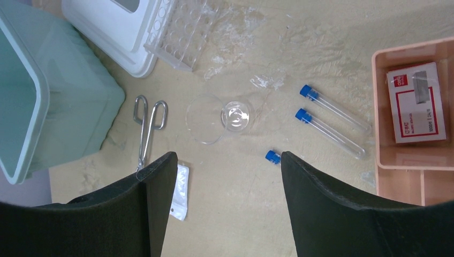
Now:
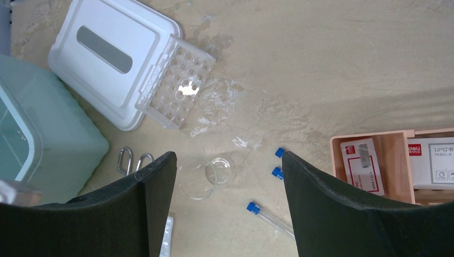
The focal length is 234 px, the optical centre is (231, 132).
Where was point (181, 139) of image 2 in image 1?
[194, 83]
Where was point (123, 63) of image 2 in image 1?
[131, 1]
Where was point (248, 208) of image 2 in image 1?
[267, 157]
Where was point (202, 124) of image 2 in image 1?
[216, 64]
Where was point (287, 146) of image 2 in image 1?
[315, 83]
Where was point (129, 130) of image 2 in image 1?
[141, 76]
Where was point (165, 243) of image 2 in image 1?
[182, 194]
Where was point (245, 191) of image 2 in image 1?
[264, 138]
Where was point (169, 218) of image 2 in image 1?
[185, 168]
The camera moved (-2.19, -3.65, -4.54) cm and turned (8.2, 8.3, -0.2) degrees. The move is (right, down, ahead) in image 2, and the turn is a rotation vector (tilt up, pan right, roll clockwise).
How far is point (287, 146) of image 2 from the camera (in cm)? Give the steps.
Match in image 1: (315, 83)
Lens distortion: small
Corrected for the turn = (315, 83) rotated by (-8.2, -8.3, 0.2) degrees = (277, 119)
Parallax in y = 119 - 146 = -27 px
Pixels from centre = 119 - 132 = -13 px
Depth = (focal length * move down - pixels from centre * move ahead) / parallax = (234 * (-3.65) - (-13) * (-4.54)) / (-27) = (-854.1 - 59.02) / (-27) = -913.12 / (-27) = 33.8 cm
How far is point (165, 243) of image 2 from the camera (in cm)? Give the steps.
Match in image 1: (182, 194)
Lens distortion: small
Corrected for the turn = (182, 194) rotated by (-8.2, -8.3, 0.2) degrees = (141, 235)
Parallax in x = 141 - 165 = -24 px
Pixels from centre = 141 - 231 = -90 px
Depth = (focal length * move right - pixels from centre * move ahead) / parallax = (234 * (-2.19) - (-90) * (-4.54)) / (-24) = (-512.46 - 408.6) / (-24) = -921.06 / (-24) = 38.4 cm
